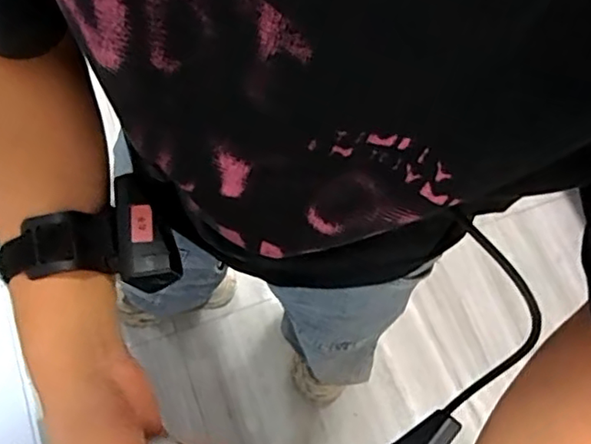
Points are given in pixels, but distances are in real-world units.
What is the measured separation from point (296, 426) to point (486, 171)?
1146 millimetres

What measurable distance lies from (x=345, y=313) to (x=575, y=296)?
971 millimetres

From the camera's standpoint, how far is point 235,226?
351 mm

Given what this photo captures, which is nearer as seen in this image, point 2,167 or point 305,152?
point 305,152

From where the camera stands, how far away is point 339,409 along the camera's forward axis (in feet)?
4.342

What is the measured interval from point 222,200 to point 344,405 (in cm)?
108.3

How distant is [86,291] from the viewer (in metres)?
0.340

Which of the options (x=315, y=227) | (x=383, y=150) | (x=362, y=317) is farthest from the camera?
(x=362, y=317)

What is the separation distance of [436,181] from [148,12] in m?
0.147

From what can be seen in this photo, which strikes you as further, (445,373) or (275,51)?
(445,373)

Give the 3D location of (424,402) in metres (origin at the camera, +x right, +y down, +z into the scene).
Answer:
(0.276, 0.389, 1.312)

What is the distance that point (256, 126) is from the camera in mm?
290

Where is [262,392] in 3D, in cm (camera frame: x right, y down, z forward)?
(-7.1, 36.6, 129.1)

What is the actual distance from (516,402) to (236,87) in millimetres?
222

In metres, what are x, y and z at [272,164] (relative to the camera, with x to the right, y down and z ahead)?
(-0.012, -0.029, 0.310)

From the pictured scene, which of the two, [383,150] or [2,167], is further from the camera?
[2,167]

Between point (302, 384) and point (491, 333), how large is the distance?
0.450 m

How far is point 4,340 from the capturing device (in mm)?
1222

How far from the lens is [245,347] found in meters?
1.315

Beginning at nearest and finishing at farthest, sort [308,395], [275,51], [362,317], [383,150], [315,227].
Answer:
[275,51] → [383,150] → [315,227] → [362,317] → [308,395]

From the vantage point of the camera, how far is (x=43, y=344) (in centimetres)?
31.8

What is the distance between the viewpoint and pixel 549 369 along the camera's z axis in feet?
1.073

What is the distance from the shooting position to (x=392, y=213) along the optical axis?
0.972ft
